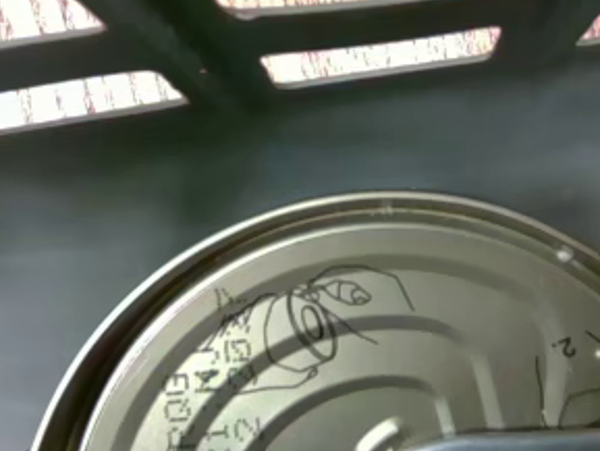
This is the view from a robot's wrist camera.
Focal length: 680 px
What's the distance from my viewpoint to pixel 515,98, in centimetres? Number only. 9
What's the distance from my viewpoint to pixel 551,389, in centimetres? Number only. 6
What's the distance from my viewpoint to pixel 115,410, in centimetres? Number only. 7
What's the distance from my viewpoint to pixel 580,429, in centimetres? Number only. 6
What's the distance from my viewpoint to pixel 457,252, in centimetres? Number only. 7
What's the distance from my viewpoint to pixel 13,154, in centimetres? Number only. 11
